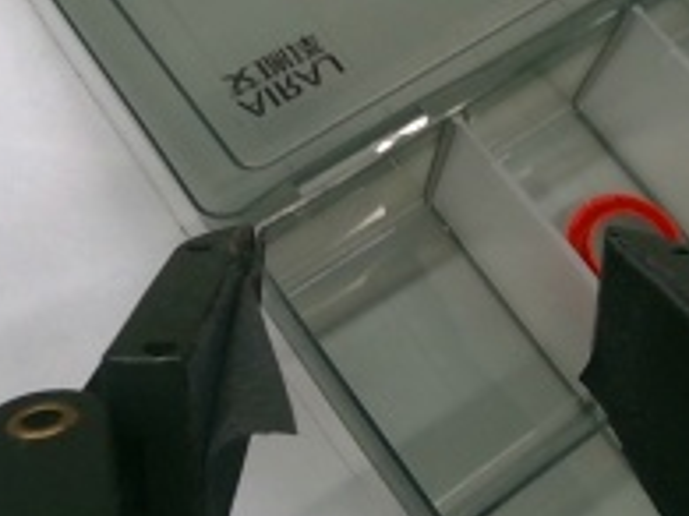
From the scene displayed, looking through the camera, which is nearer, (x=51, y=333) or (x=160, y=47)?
(x=51, y=333)

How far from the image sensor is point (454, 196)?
0.569 ft

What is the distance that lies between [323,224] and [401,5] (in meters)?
0.067

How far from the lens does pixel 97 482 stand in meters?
0.062

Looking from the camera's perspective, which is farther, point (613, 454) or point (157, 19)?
point (157, 19)

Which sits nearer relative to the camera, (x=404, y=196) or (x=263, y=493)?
(x=263, y=493)

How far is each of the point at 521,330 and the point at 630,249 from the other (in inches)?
3.47

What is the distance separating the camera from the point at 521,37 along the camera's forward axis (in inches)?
8.13

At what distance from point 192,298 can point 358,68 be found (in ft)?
0.422

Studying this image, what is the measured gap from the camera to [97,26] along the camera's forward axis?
0.667ft

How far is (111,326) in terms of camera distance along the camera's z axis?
0.584ft

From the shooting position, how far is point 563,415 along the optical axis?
175 millimetres

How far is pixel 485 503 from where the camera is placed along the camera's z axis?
0.550ft

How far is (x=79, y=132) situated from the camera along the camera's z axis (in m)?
0.194

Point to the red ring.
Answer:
(605, 210)

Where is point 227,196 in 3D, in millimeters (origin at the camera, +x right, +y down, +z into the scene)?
(-25, -13, 165)

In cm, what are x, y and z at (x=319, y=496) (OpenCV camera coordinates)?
(-0.5, 5.2, 16.8)

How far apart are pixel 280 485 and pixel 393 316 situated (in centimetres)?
4.6
